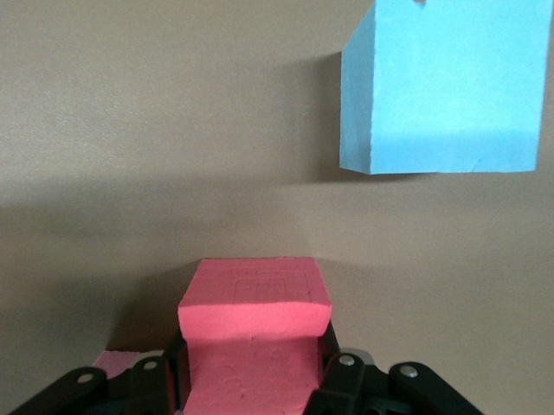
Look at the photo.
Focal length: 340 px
1. Depth estimate for the red block at (x=255, y=332), please.
Options: 0.123 m | 0.059 m | 0.256 m | 0.029 m
0.123 m
2. Compare the depth of the spot at pixel (x=531, y=178) and the spot at pixel (x=361, y=35); which is closer to the camera?
Options: the spot at pixel (x=531, y=178) | the spot at pixel (x=361, y=35)
the spot at pixel (x=361, y=35)
3. Which is the far one, the spot at pixel (x=243, y=72) or the loose light blue block at (x=441, y=86)?
Options: the loose light blue block at (x=441, y=86) | the spot at pixel (x=243, y=72)
the spot at pixel (x=243, y=72)
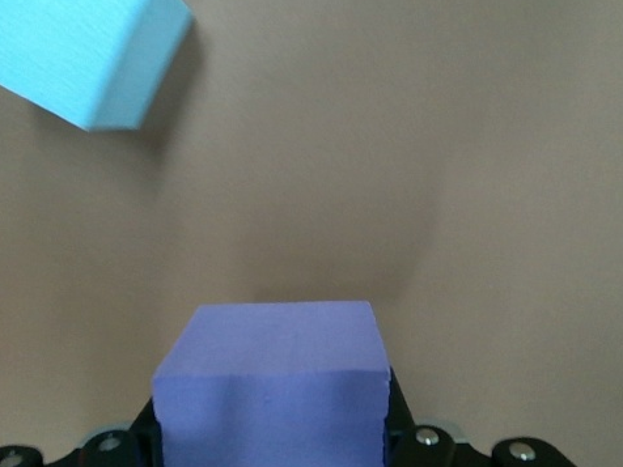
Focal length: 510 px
4. Depth estimate for the spot at pixel (x=494, y=250), please.
Options: 0.130 m | 0.251 m
0.251 m
5. Compare the depth of the spot at pixel (x=227, y=455) and the spot at pixel (x=512, y=139); which is closer to the camera?
Options: the spot at pixel (x=512, y=139) | the spot at pixel (x=227, y=455)
the spot at pixel (x=227, y=455)
6. Which is the far one, the spot at pixel (x=132, y=178) or the purple block at (x=271, y=414)?
Options: the purple block at (x=271, y=414) | the spot at pixel (x=132, y=178)
the spot at pixel (x=132, y=178)
